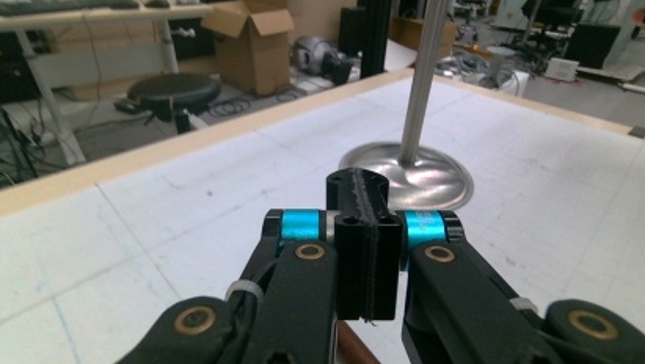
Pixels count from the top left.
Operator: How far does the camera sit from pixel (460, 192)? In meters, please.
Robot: 0.359
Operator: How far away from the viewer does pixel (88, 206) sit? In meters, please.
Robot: 0.324
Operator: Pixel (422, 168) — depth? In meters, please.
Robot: 0.390
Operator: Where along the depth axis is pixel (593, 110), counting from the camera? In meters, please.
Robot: 2.382
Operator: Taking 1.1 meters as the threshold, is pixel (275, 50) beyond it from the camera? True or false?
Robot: true
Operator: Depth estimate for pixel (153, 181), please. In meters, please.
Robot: 0.363
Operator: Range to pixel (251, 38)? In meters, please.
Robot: 2.176
